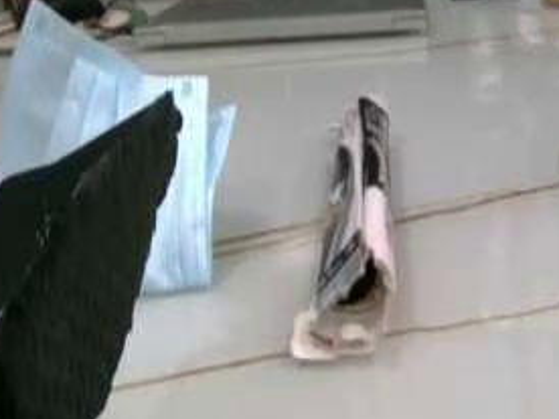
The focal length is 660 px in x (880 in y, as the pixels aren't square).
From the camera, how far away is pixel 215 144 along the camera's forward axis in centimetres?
34.2

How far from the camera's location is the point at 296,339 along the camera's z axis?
0.266 meters

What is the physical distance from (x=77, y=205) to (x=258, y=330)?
193 mm

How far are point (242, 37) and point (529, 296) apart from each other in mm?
466

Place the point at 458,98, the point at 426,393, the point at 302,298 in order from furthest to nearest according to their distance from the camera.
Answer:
the point at 458,98, the point at 302,298, the point at 426,393

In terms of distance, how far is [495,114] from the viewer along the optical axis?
0.450 m

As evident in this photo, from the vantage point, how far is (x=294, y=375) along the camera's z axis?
0.838ft

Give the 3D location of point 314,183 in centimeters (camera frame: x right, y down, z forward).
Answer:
(2.2, -1.2, 39.2)

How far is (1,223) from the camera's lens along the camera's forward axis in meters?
0.090

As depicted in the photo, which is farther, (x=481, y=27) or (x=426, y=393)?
(x=481, y=27)

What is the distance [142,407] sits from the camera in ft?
0.832

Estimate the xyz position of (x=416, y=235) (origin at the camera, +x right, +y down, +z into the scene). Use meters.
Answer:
(0.069, 0.010, 0.326)

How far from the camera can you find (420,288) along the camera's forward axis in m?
0.288

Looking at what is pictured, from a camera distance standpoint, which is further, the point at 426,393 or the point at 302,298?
the point at 302,298

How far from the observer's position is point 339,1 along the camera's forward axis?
0.740m

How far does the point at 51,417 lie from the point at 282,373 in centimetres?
17.5

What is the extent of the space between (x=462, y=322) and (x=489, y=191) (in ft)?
0.352

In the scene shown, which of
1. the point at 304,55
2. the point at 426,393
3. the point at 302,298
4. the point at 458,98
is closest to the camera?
the point at 426,393

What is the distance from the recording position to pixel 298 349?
0.262 metres

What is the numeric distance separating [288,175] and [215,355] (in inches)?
5.83

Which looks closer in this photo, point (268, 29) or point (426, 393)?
point (426, 393)

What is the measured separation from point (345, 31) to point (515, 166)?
31.8 centimetres

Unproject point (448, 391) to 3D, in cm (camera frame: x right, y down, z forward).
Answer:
(6.1, 4.9, 23.5)
